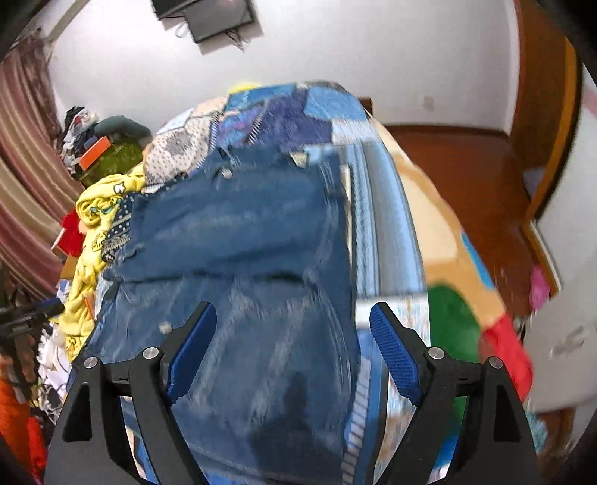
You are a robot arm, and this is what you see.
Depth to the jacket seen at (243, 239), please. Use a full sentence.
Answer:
Seen from the camera, the jacket seen at (243, 239) lies at a depth of 33.0 centimeters.
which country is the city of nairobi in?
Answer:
kenya
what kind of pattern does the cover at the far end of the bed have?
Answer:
patchwork
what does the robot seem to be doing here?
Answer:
folding clothes on a bed
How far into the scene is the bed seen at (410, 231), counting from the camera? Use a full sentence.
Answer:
The image puts the bed seen at (410, 231) at a depth of 27.6 centimeters.
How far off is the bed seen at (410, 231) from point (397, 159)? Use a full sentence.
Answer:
From point (397, 159) to the bed seen at (410, 231) it is 19.8 centimeters.
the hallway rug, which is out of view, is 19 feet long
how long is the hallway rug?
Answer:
19 feet
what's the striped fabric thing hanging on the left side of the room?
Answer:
a curtain
